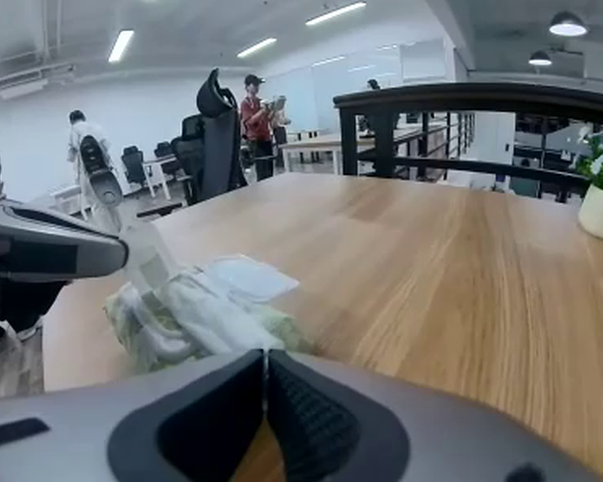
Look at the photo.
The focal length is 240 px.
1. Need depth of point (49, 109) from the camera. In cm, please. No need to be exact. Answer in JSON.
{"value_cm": 309}
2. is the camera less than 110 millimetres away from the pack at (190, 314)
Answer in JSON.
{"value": false}
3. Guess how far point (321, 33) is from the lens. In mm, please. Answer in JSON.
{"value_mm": 4396}
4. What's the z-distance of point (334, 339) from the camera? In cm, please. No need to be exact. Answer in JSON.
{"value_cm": 21}
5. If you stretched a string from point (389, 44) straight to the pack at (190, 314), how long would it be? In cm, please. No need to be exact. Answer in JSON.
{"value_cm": 587}
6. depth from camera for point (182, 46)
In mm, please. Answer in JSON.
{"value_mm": 4535}
